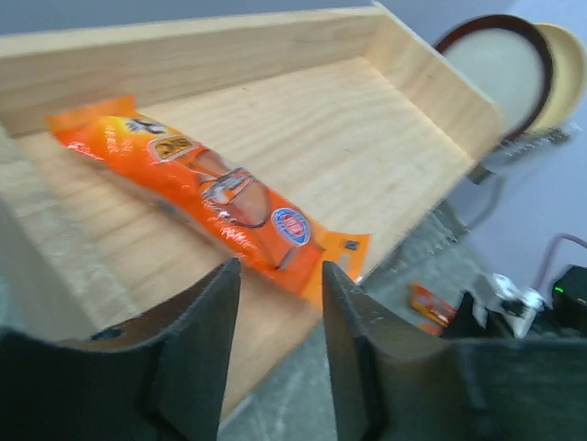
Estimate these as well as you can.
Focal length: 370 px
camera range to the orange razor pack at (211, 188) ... 20.1 centimeters
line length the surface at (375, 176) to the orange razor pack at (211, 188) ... 16.2 centimeters
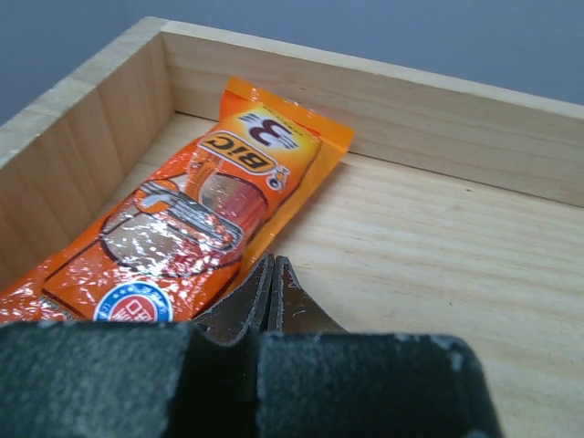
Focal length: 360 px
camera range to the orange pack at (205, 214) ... 13.3 centimeters
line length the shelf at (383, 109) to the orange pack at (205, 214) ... 11.3 centimeters
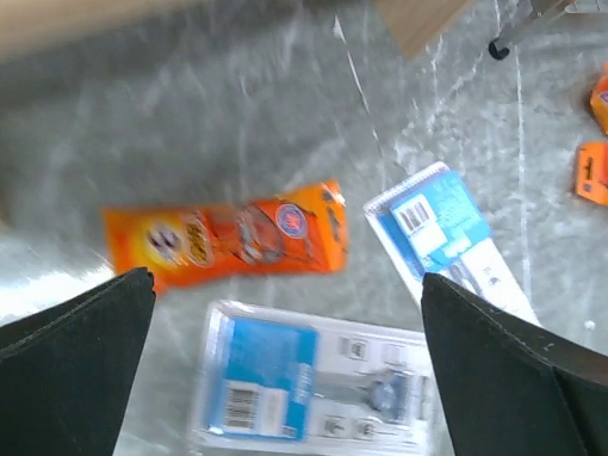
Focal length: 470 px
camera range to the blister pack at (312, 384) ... 34.7 centimeters
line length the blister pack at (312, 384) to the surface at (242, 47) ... 28.5 centimeters
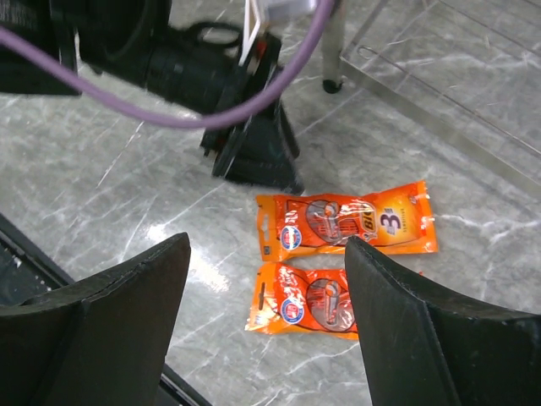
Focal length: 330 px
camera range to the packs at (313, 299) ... 33.7 centimeters
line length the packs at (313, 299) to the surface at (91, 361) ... 28.2 centimeters
